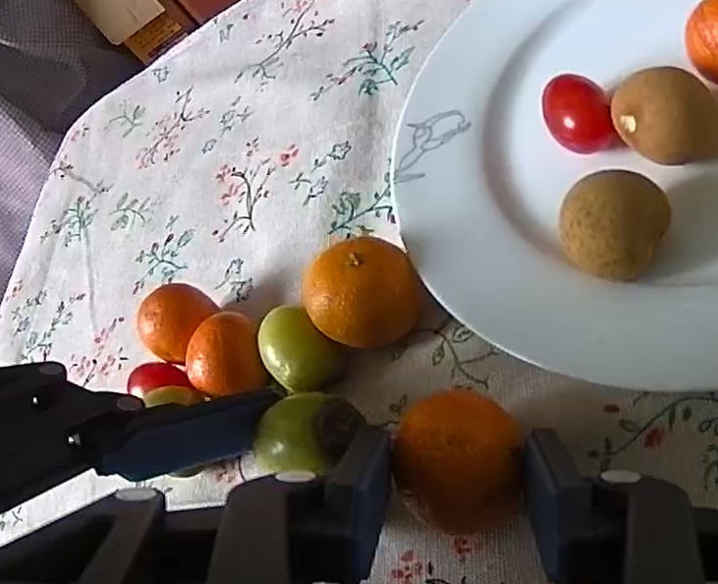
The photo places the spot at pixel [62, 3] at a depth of 21.8 inches.
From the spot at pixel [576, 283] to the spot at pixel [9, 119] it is 20.7 inches.
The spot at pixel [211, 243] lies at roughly 12.2 inches from the camera.
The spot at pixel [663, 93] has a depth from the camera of 7.0 inches.
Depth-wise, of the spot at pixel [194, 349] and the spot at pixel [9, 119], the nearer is the spot at pixel [194, 349].
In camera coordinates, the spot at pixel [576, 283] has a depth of 7.3 inches.
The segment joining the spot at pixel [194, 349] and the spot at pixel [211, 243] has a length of 3.3 inches.
